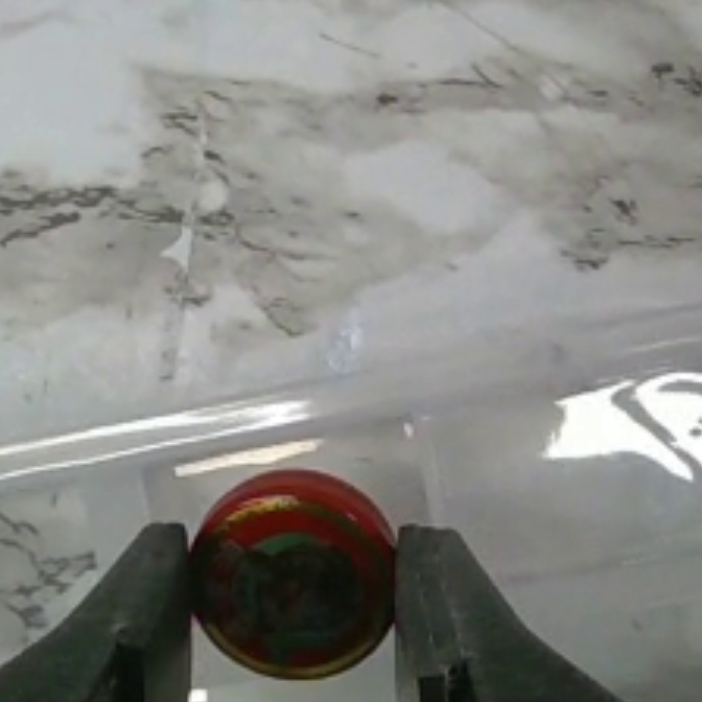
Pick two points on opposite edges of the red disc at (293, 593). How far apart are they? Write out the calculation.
True span ≈ 2.5 cm
Edge pixels: (293, 471), (293, 678)
Span in the image = 678 - 471 = 207 px
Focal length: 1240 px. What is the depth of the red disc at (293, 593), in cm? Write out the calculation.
Depth = focal length · true span / span in the image = 1240 · 2.5 / 207 = 15.0 cm
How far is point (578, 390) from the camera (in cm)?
18.7
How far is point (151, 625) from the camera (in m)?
0.11
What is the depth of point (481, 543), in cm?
18.8
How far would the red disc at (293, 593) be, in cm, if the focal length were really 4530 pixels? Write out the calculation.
Depth = focal length · true span / span in the image = 4530 · 2.5 / 207 = 54.7 cm
